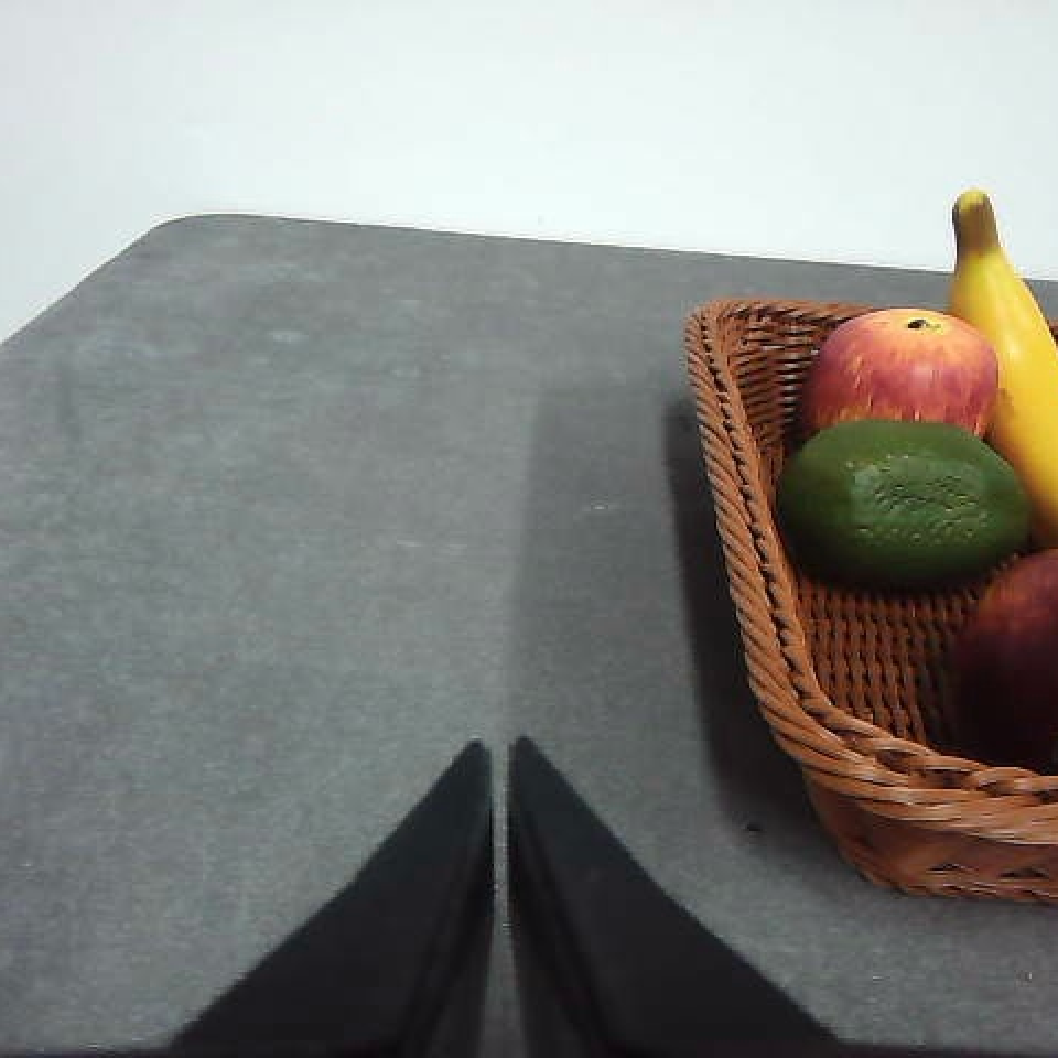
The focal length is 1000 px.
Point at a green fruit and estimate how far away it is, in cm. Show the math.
Pixel: (889, 505)
Endpoints: (903, 422), (903, 587)
Apparent size = 587 - 422 = 165 px
Real size ≈ 5.5 cm
Distance from the camera = focal length · real size / apparent size = 1000 · 5.5 / 165 = 33.3 cm
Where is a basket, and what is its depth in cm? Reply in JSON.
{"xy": [849, 682], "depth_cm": 30.7}
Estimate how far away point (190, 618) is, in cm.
32.6
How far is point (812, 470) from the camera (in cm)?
33.5
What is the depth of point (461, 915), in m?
0.09
